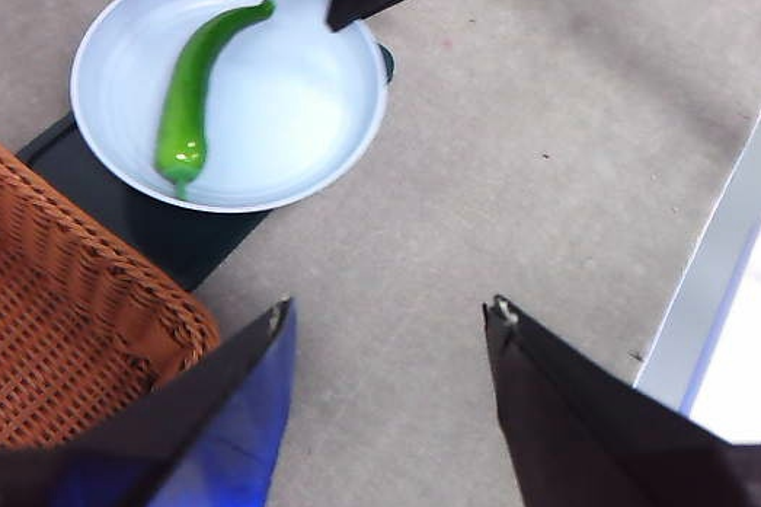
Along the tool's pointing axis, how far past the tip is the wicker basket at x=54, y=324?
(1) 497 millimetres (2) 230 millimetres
2
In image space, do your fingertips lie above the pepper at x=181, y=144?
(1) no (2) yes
1
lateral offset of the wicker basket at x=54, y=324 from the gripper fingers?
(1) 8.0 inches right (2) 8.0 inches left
2
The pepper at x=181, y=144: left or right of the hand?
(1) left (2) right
1
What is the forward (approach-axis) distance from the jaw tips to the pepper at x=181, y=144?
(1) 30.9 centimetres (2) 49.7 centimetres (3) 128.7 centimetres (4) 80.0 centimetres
1
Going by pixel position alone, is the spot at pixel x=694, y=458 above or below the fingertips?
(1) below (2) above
1
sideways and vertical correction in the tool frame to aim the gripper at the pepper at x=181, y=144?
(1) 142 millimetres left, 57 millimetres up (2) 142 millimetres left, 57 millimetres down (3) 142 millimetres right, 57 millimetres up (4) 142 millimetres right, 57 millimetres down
2
